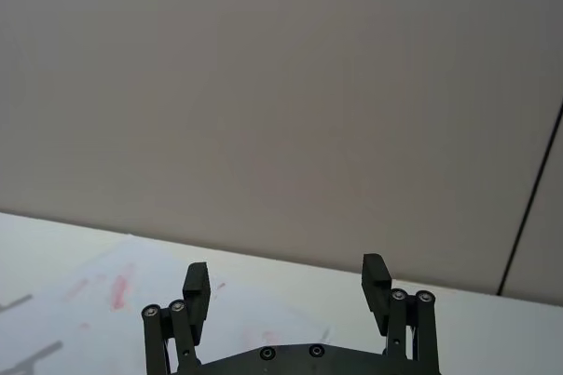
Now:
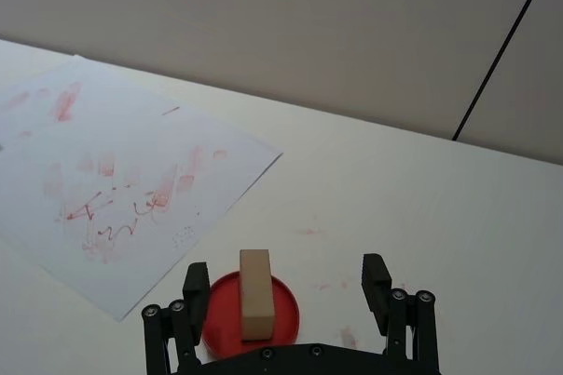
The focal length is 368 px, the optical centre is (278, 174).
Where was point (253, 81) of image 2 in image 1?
[291, 249]
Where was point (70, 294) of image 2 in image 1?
out of view
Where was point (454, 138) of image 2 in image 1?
[498, 292]
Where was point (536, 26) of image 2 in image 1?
[555, 188]
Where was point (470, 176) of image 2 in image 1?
[529, 342]
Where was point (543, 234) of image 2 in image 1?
out of view
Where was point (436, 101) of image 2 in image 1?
[473, 258]
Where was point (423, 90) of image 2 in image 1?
[458, 249]
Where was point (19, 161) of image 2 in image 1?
[76, 360]
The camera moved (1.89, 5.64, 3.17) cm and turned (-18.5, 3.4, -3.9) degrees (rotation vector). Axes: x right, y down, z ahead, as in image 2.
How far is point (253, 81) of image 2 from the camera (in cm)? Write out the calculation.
Match in image 1: (291, 249)
Lens distortion: small
With the camera's turn undone = (291, 249) rotated by (18.5, -3.4, 3.9) degrees = (268, 129)
Disparity in y = 129 - 81 = 48 px
Pixels from centre = 129 - 174 = -45 px
Depth = (focal length × move down - pixels from centre × move ahead) / disparity = (368 × 5.64 - (-45) × 3.17) / 48 = (2075.52 - (-142.65)) / 48 = 2218.17 / 48 = 46.2 cm
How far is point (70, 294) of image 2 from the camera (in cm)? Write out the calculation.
Match in image 1: out of view, so can't triangulate
Estimated depth ≈ 25.2 cm
